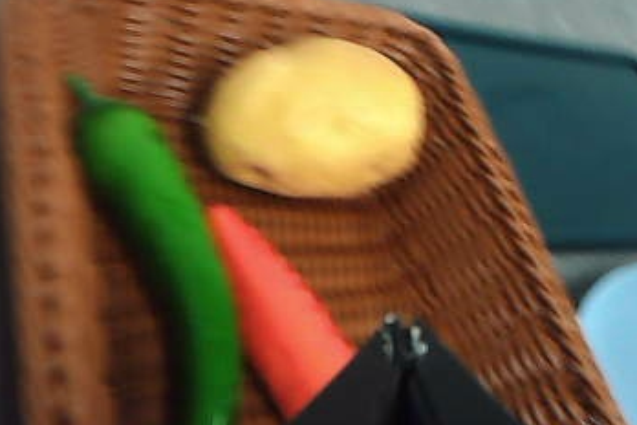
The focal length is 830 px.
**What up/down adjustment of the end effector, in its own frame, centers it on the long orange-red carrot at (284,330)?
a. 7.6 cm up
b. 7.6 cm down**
b

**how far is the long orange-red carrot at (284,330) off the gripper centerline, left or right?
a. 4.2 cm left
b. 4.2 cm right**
a

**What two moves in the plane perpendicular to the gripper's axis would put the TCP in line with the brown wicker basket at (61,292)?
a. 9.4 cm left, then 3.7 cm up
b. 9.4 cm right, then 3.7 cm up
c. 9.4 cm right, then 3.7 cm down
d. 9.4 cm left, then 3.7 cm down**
d

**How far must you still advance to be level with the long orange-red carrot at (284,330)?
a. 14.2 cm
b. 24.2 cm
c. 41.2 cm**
a

